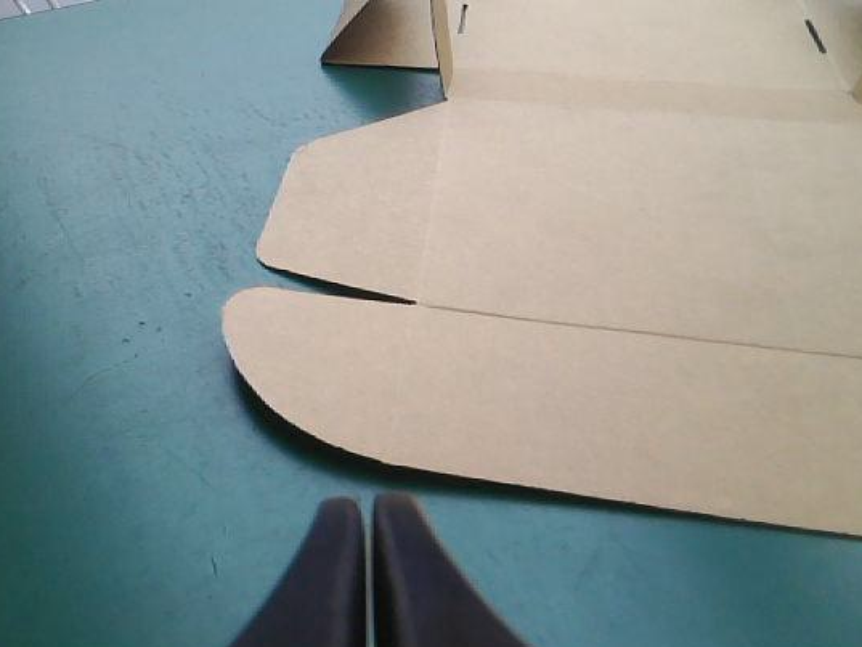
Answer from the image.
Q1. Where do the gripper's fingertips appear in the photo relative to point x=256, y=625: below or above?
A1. Above.

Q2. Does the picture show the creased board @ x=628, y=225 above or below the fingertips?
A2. Above.

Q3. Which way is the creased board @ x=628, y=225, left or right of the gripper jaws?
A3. Right.

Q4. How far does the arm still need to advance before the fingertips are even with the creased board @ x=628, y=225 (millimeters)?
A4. 356 mm.

